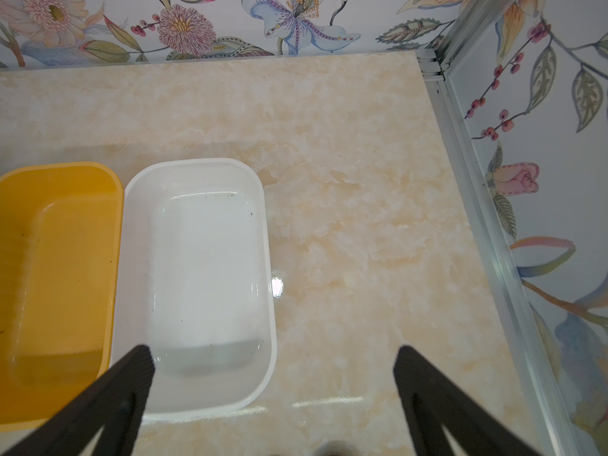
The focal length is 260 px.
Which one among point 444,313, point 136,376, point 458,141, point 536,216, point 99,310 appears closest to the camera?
point 136,376

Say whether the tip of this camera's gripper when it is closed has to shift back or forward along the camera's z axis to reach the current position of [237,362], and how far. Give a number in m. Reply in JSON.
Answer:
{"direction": "forward", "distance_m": 0.202}

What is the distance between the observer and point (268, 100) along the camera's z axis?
40.5 cm

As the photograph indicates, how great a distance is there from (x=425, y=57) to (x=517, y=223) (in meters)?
0.315

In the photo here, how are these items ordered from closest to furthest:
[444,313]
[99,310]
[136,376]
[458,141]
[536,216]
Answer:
[136,376], [99,310], [444,313], [536,216], [458,141]

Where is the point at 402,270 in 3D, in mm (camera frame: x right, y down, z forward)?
(129, 52, 361)

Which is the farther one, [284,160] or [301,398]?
[284,160]

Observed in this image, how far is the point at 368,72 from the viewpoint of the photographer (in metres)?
0.447

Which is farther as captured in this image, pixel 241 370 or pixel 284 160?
pixel 284 160

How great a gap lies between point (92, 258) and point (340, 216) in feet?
1.095

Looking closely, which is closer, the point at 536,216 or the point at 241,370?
the point at 241,370

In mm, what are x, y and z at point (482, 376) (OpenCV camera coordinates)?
(211, 165, 340)

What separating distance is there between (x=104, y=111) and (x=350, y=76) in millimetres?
405

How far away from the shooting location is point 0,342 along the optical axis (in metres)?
0.252

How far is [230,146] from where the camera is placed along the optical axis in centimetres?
37.4

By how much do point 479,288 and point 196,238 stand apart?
0.381m

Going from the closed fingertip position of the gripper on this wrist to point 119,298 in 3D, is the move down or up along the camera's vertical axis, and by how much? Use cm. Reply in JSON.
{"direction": "down", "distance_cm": 2.1}

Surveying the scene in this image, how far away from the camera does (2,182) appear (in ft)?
0.820

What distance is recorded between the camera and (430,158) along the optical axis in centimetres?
41.7

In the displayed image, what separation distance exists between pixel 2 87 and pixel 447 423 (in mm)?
639

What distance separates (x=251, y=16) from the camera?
0.386 m

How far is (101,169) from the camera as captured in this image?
26.7cm

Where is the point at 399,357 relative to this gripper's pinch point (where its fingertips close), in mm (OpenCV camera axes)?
(46, -3, 4)

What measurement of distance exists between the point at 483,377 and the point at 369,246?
19.1cm

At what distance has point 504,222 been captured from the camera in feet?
1.482

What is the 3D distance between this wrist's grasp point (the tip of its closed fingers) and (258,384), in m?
0.179

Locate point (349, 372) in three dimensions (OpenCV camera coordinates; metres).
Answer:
(0.051, 0.159, 0.318)
